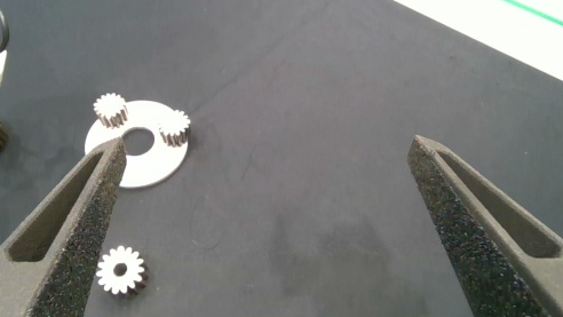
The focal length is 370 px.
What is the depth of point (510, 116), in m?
0.54
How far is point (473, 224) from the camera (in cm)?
9.1
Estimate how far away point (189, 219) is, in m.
0.46
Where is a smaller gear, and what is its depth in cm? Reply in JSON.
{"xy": [109, 107], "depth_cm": 50.4}
